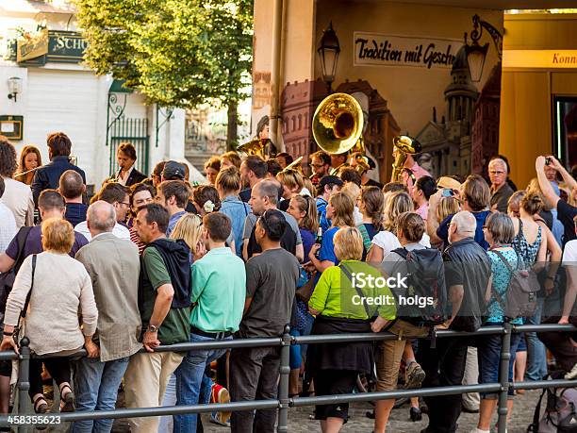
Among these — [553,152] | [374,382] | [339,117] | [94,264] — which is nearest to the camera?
[94,264]

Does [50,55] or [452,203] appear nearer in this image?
[452,203]

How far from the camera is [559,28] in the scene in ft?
99.7

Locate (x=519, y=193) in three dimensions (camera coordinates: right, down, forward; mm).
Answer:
(2109, -207, 16453)

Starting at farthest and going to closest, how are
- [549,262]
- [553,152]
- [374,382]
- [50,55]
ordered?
1. [50,55]
2. [553,152]
3. [549,262]
4. [374,382]

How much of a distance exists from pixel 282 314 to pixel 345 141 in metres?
12.3

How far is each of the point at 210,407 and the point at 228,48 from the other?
35741 millimetres

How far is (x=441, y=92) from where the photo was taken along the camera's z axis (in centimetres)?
2760

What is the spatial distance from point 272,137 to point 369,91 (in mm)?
1619

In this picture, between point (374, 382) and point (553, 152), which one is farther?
point (553, 152)

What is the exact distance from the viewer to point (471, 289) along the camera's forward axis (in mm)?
13355

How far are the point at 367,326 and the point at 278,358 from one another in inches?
30.1

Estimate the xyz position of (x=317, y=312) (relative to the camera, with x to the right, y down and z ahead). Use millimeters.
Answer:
(204, 684, 12790)

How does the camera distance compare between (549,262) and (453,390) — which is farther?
(549,262)

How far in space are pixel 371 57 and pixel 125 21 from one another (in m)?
22.1

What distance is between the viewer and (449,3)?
27046mm

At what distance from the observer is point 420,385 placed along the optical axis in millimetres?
13775

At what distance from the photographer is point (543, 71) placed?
1210 inches

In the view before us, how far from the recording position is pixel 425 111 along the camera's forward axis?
27.5 meters

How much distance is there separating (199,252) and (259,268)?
72 centimetres

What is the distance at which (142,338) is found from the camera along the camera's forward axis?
457 inches

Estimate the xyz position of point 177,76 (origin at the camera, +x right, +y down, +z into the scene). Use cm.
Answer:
(-292, -368, 4739)

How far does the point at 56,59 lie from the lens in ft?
180
